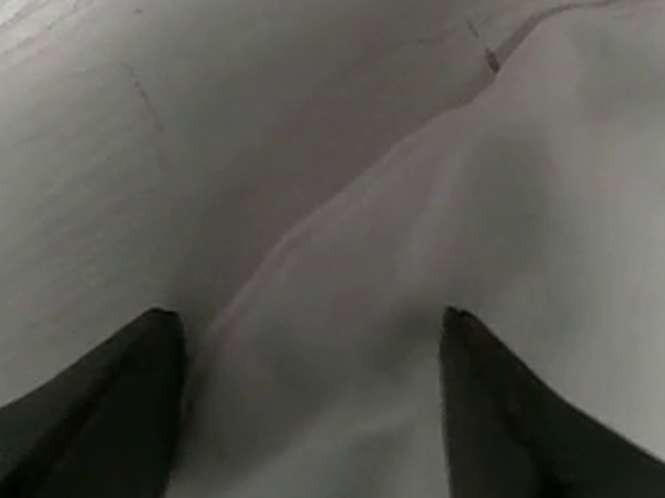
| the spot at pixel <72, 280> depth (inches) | 6 |
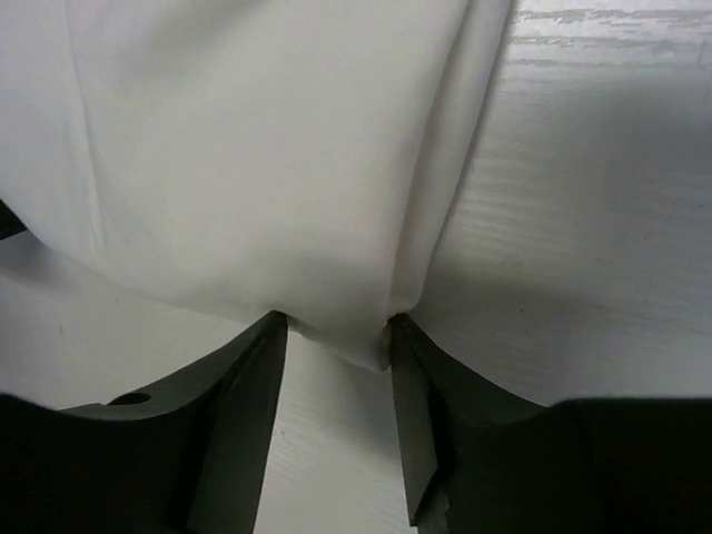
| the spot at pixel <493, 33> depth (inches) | 4 |
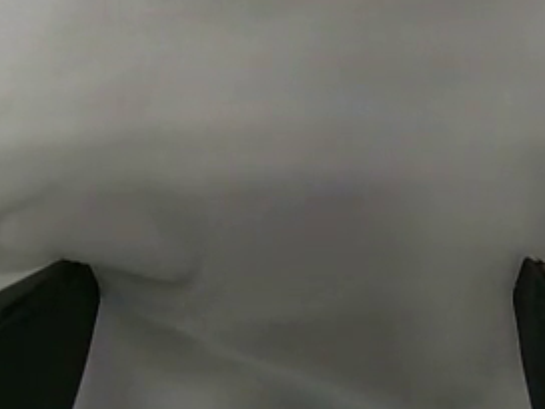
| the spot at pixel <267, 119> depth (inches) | 6 |
